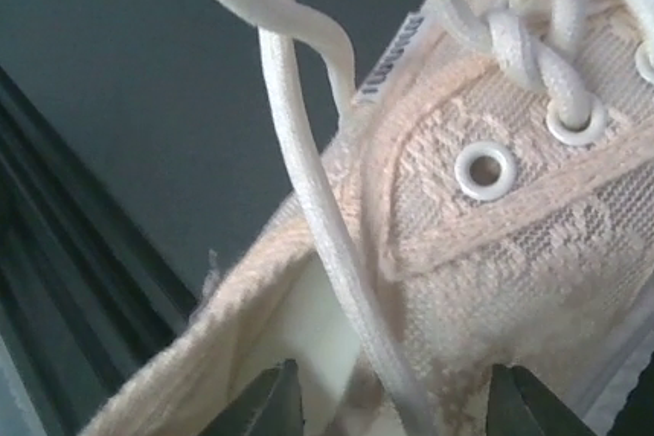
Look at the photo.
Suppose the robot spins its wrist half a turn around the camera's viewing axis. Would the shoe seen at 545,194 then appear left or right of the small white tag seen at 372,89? left
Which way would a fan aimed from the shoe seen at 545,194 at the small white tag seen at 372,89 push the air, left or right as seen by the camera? left
